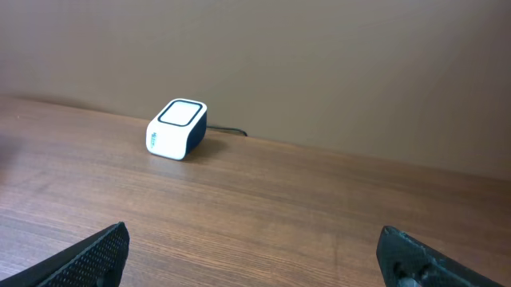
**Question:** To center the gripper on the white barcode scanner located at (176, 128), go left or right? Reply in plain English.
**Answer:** Hmm, left.

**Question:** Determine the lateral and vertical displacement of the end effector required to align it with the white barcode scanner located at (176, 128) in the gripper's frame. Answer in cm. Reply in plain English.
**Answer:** Shift 14.9 cm left and 11.0 cm down.

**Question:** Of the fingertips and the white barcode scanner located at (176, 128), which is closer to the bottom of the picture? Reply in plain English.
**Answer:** The fingertips are closer to the bottom edge than the white barcode scanner located at (176, 128).

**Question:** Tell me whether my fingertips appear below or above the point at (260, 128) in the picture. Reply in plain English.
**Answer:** The fingertips appear below the point at (260, 128) in the picture.

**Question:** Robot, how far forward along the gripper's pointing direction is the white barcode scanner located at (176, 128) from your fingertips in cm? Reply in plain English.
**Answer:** 38.8 cm from the fingertips.

